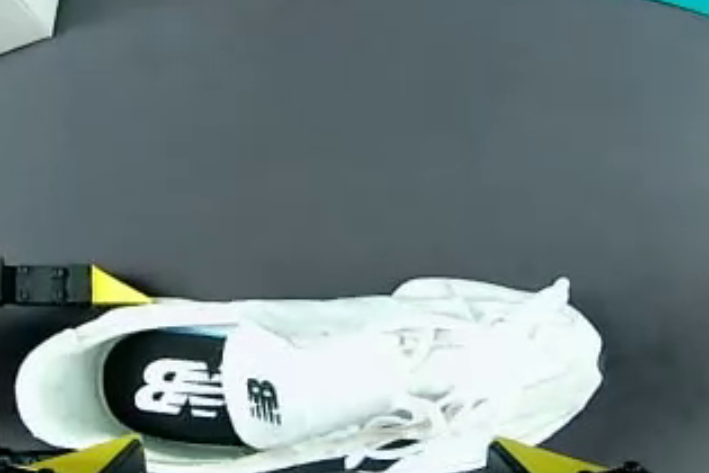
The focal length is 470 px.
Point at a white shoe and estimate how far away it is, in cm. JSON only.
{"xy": [401, 384], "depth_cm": 18.8}
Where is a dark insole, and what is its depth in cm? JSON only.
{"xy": [160, 372], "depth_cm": 23.4}
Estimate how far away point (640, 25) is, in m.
0.291
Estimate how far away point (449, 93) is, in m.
0.287
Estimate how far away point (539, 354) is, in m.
0.197
